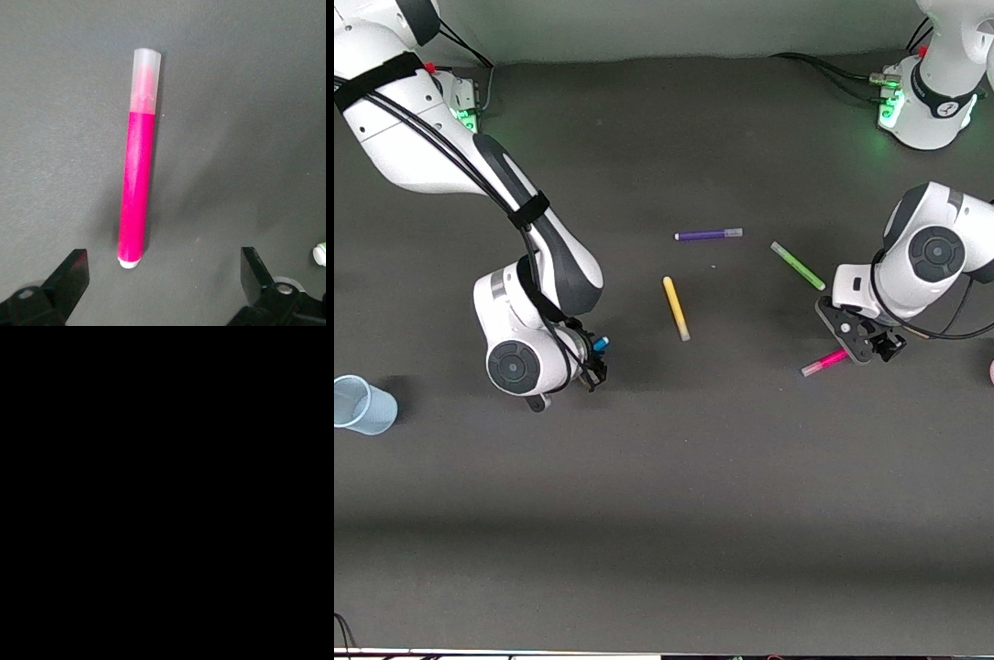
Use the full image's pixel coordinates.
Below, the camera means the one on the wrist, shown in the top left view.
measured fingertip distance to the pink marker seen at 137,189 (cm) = 5.1
